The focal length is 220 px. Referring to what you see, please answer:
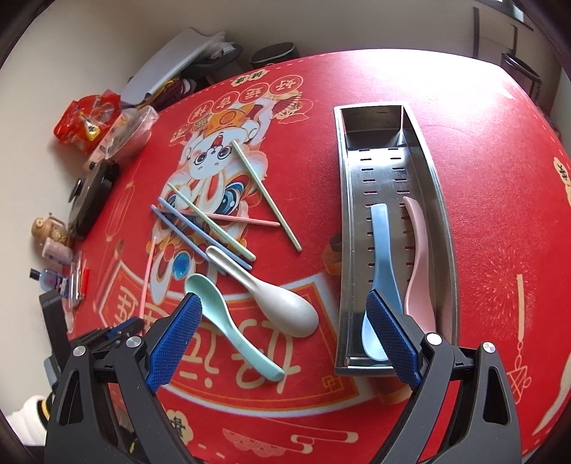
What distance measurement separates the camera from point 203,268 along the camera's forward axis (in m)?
0.259

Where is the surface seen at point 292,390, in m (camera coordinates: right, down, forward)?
(0.010, 0.145, 0.172)

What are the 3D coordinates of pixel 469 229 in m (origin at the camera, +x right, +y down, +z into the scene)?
(0.193, -0.008, 0.166)

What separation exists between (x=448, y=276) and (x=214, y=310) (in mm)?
226

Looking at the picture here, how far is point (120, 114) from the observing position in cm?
57.8

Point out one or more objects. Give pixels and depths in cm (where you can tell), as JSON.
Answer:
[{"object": "blue spoon", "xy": [384, 257], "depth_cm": 18.2}, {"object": "pink spoon", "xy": [417, 250], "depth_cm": 16.7}, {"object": "mat", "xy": [500, 160]}, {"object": "steel tray", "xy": [444, 221], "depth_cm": 14.4}, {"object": "mint spoon", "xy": [221, 321], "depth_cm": 21.0}, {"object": "grey case", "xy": [171, 60]}]

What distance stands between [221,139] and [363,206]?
0.277 meters

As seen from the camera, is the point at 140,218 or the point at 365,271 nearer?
the point at 365,271

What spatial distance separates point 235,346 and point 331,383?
0.097 meters

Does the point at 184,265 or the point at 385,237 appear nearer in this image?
the point at 385,237

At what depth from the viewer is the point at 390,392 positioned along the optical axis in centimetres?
14.1

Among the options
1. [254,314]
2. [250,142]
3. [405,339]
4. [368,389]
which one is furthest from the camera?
[250,142]

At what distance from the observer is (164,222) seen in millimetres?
323

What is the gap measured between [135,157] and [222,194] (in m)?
0.418

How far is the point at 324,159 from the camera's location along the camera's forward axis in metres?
0.260

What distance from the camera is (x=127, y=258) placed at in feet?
1.083

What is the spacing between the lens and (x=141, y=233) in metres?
0.339

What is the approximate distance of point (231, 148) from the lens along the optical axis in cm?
33.2
